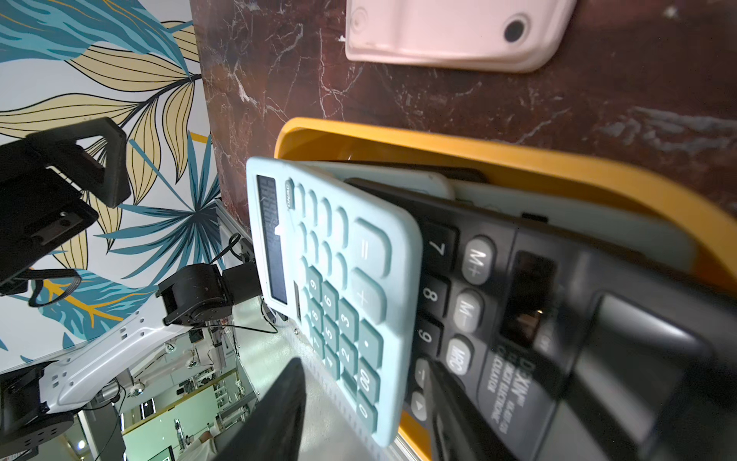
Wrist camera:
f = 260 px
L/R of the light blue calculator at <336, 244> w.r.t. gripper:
left
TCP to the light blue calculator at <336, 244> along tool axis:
0.041 m
